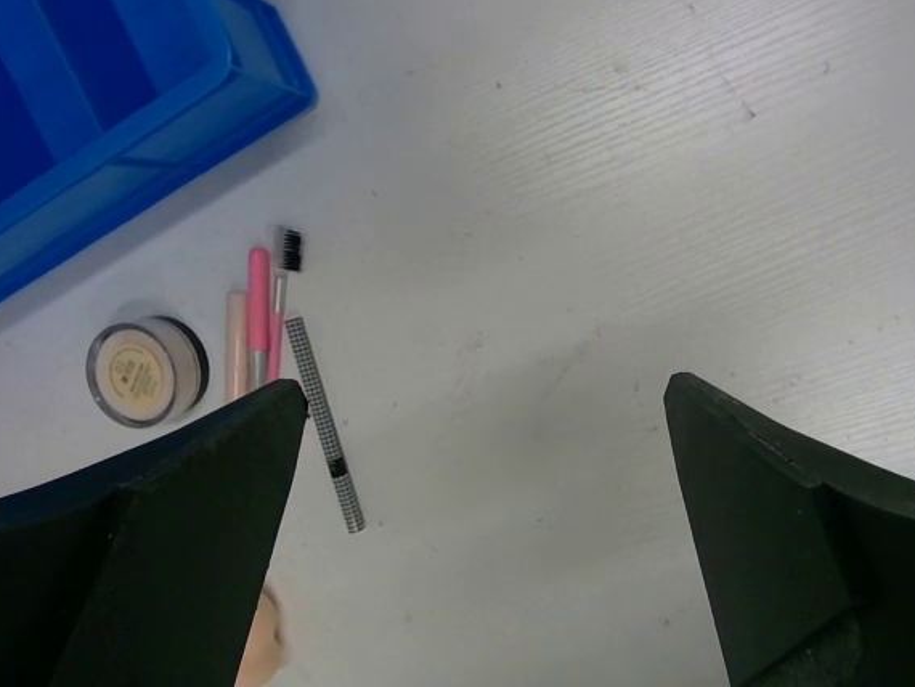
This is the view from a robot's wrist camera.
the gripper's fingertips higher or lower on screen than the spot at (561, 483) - higher
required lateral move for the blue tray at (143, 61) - left
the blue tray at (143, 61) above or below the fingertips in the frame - above
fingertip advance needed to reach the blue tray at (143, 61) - 242 mm
